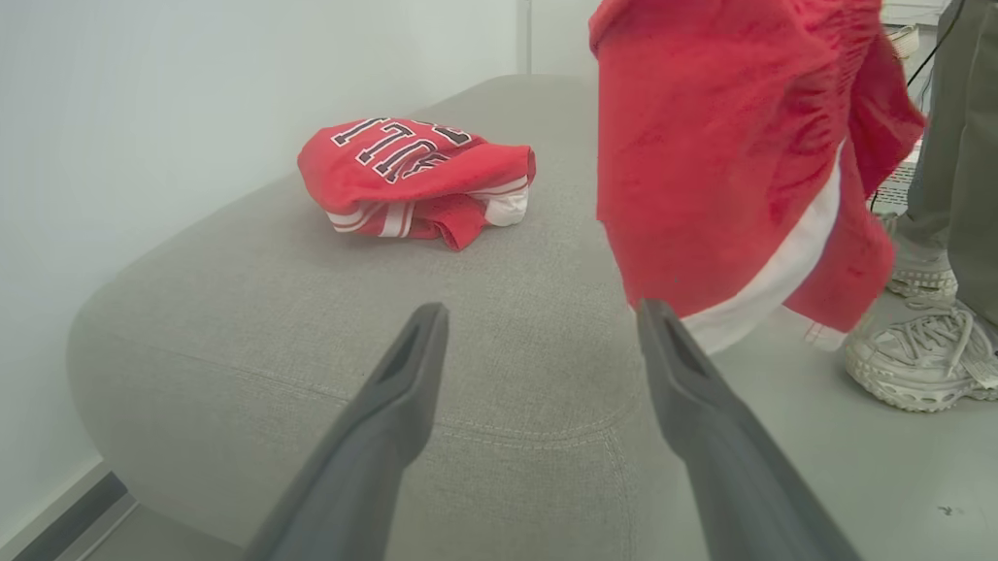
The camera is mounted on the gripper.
A ruler laid along the red fabric located at (406,178) would read about 19.0 cm.
From the lens, the red fabric located at (406,178) is about 40.7 cm away.
